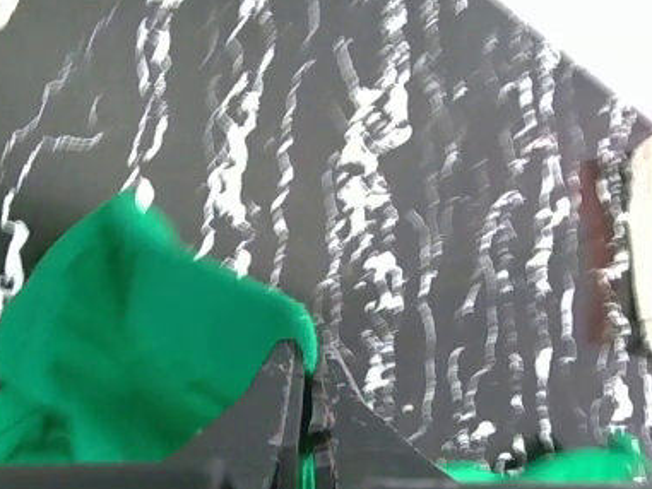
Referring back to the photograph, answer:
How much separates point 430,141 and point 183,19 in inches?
8.57

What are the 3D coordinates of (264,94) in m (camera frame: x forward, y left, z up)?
(0.445, 0.041, 0.098)

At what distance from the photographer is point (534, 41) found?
2.240 feet

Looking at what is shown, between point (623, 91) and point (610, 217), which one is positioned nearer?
point (610, 217)

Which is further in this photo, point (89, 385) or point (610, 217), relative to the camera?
point (610, 217)

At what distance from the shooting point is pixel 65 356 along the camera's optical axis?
0.944ft

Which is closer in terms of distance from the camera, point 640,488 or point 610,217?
point 640,488

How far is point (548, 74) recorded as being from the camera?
682mm

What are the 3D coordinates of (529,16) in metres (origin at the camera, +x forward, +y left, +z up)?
(0.680, -0.205, 0.229)

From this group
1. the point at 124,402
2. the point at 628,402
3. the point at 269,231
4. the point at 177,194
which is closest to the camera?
the point at 124,402

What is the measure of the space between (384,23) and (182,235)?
0.266m

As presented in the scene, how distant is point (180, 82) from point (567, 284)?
1.307 feet

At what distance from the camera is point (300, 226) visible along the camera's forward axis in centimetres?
43.7

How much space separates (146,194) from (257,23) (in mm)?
156

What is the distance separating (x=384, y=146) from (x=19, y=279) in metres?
0.281

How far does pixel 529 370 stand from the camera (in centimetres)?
55.2

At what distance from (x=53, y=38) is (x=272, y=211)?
0.158 m

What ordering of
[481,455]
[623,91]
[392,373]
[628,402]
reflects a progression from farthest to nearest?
1. [623,91]
2. [628,402]
3. [481,455]
4. [392,373]

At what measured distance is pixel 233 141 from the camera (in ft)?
1.377

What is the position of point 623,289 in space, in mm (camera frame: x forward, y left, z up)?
(680, -304, -47)

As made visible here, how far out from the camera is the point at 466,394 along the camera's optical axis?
0.497 meters

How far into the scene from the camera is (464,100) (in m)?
0.583

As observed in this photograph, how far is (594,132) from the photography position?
717mm
